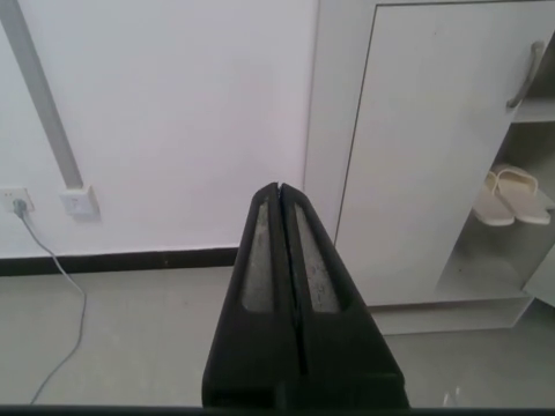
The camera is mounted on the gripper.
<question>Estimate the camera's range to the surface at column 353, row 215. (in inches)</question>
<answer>22.6</answer>
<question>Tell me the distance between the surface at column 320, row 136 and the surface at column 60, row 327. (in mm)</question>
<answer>709</answer>
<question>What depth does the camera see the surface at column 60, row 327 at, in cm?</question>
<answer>79.5</answer>
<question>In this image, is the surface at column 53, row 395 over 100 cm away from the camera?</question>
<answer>no</answer>
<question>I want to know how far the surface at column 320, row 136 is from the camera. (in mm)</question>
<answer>486</answer>
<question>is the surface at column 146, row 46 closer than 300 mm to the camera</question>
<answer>no</answer>
